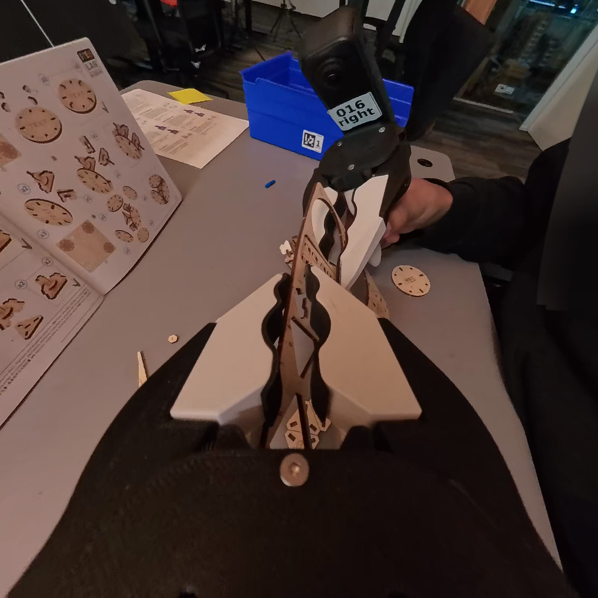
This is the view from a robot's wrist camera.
Identify whichever of pixel (x=104, y=310) and pixel (x=356, y=368) lies farther from the camera. Pixel (x=104, y=310) is the more distant one.
Identify whichever of pixel (x=162, y=20) and pixel (x=198, y=287) lies farther from the camera. Pixel (x=162, y=20) is the more distant one.
Identify whichever of pixel (x=82, y=56) and pixel (x=310, y=10) lies farther from the camera. Pixel (x=310, y=10) is the more distant one.
How far does the camera sit from pixel (x=128, y=353)? The camera is 23.8 cm from pixel (x=128, y=353).
Distance of pixel (x=198, y=287) relative to pixel (x=82, y=56)? Straight line: 23.9 cm.
